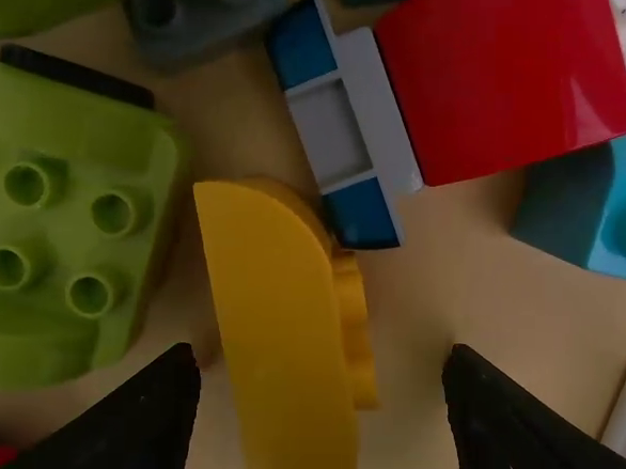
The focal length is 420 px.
**If the glossy red block at pixel (505, 63) were pushed sideways toward the image's nearest edge, would it go right or left?**
right

**Splitting the photo down the middle, which half would be safe to throw away if the lime-green studded block at pixel (63, 214) is needed, left or right?**
right

**Ranked by vertical place in the image, with rank 1 nearest the top edge, which of the glossy red block at pixel (505, 63) or the lime-green studded block at pixel (63, 214) has the lower-numbered rank?**
the glossy red block

**If the lime-green studded block at pixel (63, 214) drifted to the left in the image, would it gain clearance from the glossy red block at pixel (505, 63)?**
yes

